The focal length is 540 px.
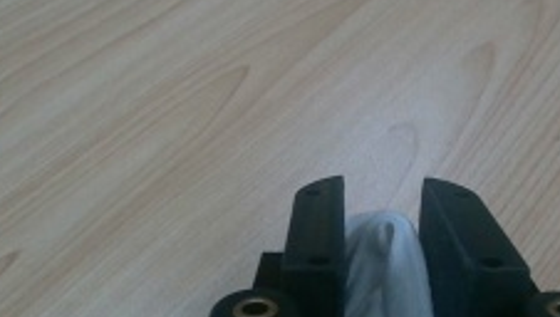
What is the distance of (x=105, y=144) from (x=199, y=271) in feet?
0.200

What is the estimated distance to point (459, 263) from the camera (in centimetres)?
7.6

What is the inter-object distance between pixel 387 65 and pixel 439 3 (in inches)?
1.61

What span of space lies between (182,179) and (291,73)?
57 millimetres

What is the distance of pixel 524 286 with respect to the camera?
0.232 feet

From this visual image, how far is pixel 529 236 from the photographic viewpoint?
15.2 centimetres

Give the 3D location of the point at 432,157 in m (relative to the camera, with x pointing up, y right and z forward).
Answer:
(0.000, 0.050, 0.172)

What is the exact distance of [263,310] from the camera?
70mm

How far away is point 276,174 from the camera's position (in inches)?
6.89

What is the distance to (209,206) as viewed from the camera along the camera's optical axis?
0.561ft

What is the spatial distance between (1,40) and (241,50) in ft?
0.323

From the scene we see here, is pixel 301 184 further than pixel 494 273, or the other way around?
pixel 301 184

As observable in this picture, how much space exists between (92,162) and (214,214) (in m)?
0.048

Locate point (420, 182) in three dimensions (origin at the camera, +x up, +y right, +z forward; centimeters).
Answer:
(-0.7, 4.5, 16.7)

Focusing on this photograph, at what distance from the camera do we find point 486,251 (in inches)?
2.96

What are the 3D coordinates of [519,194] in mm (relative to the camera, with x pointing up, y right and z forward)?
(-11, 74, 160)

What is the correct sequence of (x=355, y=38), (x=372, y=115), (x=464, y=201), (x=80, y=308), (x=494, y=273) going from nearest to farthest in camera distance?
1. (x=494, y=273)
2. (x=464, y=201)
3. (x=80, y=308)
4. (x=372, y=115)
5. (x=355, y=38)

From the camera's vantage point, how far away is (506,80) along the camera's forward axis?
0.615 feet

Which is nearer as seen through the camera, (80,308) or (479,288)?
(479,288)

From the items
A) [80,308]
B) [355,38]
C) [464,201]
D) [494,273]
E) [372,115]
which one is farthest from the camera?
[355,38]

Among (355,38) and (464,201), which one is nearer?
(464,201)

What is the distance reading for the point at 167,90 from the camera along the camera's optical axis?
0.202 m

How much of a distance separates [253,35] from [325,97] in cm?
4.4
